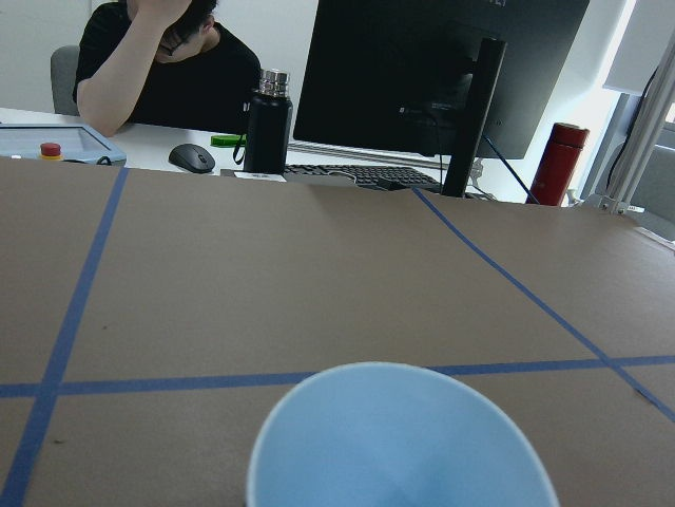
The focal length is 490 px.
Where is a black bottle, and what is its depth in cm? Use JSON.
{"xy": [270, 111], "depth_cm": 77.1}
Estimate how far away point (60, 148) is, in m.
0.832
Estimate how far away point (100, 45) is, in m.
1.062
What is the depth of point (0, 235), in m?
0.399
